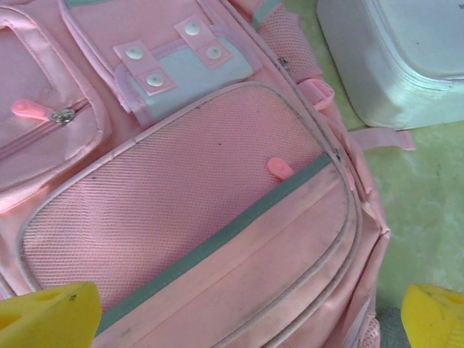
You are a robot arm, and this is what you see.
<question>Along the gripper's pointing direction, how far is the fingertip plane from the bag located at [227, 229], in metres? Just the number.</question>
<answer>0.091</answer>
<question>Along the gripper's pointing direction, how far is the fingertip plane from the pink strap located at [371, 138], in metres? Just the number.</question>
<answer>0.267</answer>
<question>Along the gripper's pointing direction, how far is the fingertip plane from the case located at [414, 59], in metres? Just the number.</question>
<answer>0.244</answer>
<question>teleop check: sideways distance from claw to the bag located at [227, 229], in metres? Just the number. Count right as positive.</question>
<answer>-0.016</answer>
<question>You're looking through the wrist camera. How would you move to aim straight at the case located at [414, 59], in metres? Just the number. Use signs: + is right and up.</question>
<answer>[+0.154, +0.037]</answer>
<question>Where does the pink strap located at [371, 138] sit laterally compared with the fingertips, in metres? Just the number. Count right as positive.</question>
<answer>+0.139</answer>
